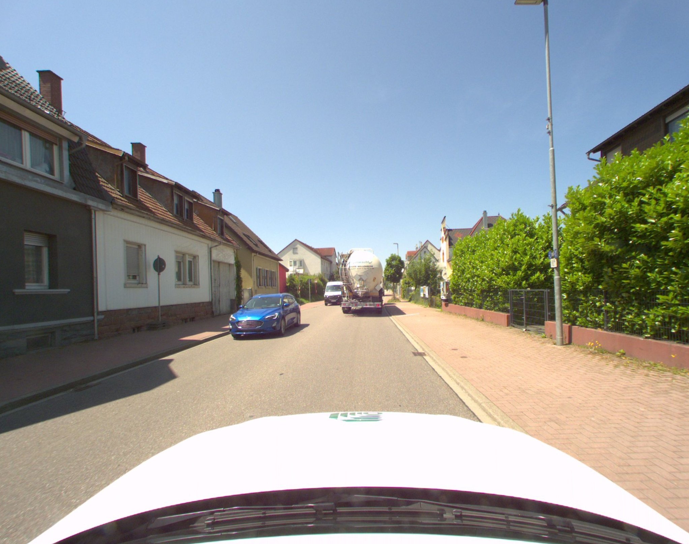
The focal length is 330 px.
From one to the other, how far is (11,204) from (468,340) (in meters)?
12.1

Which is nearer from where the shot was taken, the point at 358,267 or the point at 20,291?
the point at 20,291

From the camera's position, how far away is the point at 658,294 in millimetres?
5534

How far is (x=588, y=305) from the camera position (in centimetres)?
720

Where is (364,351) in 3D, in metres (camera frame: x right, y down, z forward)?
(0.50, 1.97, 8.10)

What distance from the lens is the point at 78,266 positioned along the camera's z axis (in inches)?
398

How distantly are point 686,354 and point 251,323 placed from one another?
34.0ft

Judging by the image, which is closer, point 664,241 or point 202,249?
point 664,241

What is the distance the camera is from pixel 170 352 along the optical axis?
8.82 metres

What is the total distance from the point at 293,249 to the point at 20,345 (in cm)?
6351

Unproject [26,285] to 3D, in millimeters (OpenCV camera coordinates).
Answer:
(-8181, 355, 8636)

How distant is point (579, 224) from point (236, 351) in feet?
28.2

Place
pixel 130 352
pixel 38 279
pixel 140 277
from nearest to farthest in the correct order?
pixel 130 352 < pixel 38 279 < pixel 140 277

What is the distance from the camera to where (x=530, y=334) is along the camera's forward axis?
9071 millimetres

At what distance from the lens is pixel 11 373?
6512mm

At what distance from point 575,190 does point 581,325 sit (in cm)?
299

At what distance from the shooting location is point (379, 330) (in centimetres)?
1228

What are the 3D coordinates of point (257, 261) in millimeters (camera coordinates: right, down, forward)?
(-7405, -820, 28401)

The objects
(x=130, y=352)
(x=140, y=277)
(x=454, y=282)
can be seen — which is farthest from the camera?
(x=454, y=282)

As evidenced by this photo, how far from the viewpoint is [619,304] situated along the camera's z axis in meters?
6.19

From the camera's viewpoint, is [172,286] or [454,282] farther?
[454,282]

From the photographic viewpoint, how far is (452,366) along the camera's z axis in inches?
244

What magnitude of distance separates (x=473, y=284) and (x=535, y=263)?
3460mm
